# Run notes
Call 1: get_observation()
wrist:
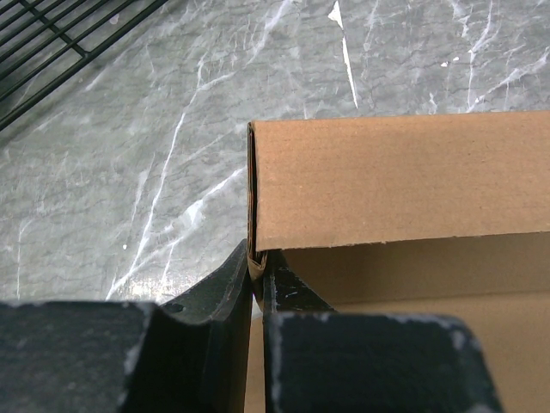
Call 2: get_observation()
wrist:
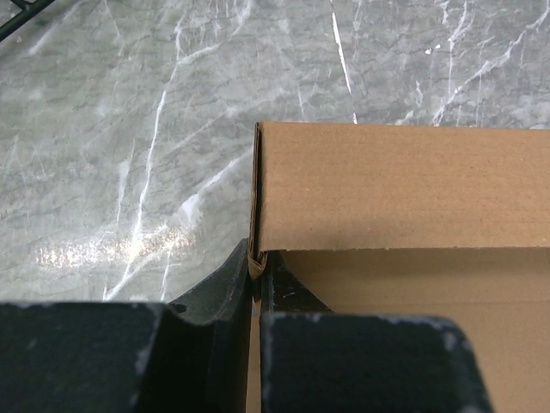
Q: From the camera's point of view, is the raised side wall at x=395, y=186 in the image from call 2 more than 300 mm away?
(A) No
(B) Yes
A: (A) No
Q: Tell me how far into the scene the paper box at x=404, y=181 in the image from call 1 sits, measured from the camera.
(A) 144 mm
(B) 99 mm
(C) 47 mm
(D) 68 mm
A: (B) 99 mm
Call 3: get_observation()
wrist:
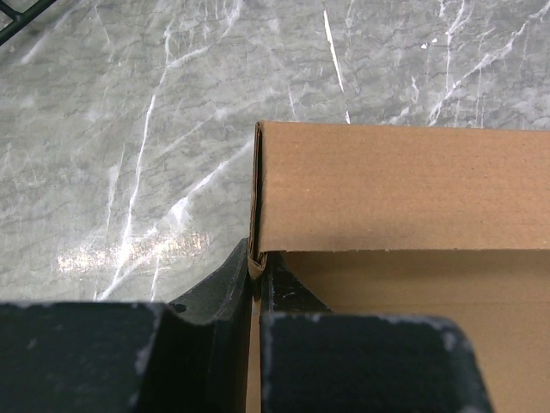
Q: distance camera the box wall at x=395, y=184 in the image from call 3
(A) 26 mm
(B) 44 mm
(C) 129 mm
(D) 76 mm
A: (C) 129 mm
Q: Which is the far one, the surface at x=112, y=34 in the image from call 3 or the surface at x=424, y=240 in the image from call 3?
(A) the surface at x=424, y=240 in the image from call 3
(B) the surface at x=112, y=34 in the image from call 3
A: (B) the surface at x=112, y=34 in the image from call 3
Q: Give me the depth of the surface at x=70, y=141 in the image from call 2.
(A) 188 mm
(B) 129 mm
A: (A) 188 mm
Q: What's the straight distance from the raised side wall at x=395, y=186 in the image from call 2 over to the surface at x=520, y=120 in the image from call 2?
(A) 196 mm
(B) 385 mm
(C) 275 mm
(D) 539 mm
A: (A) 196 mm
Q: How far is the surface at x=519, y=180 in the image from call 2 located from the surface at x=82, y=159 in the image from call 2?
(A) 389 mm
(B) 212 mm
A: (B) 212 mm
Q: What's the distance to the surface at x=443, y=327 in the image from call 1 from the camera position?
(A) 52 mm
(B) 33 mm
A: (B) 33 mm
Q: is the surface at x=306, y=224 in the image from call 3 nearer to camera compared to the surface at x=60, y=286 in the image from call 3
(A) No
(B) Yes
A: (B) Yes
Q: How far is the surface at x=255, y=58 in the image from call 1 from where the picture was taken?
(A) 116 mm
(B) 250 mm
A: (B) 250 mm
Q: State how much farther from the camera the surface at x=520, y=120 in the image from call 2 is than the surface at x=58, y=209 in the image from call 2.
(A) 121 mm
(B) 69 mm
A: (B) 69 mm
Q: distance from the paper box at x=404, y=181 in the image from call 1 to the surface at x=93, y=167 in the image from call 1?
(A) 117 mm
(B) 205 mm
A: (B) 205 mm
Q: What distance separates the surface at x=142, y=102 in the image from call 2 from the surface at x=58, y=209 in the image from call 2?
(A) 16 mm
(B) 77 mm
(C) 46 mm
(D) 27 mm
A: (B) 77 mm
